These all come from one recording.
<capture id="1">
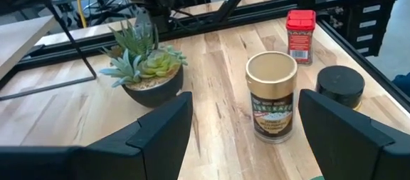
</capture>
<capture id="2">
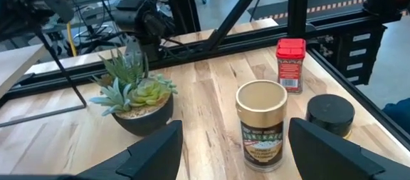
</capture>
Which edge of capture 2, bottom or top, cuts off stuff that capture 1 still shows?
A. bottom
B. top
A.
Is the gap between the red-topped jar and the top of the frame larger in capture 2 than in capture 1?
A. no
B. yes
B.
